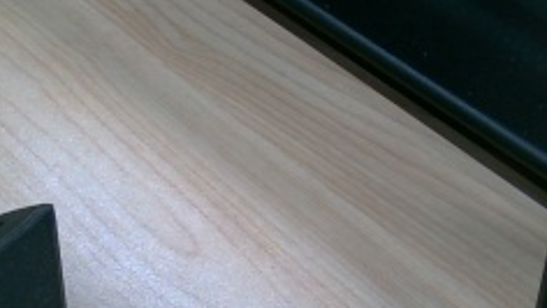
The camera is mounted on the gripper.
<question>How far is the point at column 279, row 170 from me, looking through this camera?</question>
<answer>15.2 centimeters.</answer>
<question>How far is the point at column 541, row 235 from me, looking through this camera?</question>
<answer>17.4 centimeters.</answer>
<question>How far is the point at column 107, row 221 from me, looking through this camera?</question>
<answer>12.1 centimeters.</answer>
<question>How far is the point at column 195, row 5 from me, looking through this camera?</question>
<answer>19.5 centimeters.</answer>
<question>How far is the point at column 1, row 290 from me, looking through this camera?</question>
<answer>6.6 centimeters.</answer>
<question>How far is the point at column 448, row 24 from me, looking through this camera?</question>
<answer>23.2 centimeters.</answer>
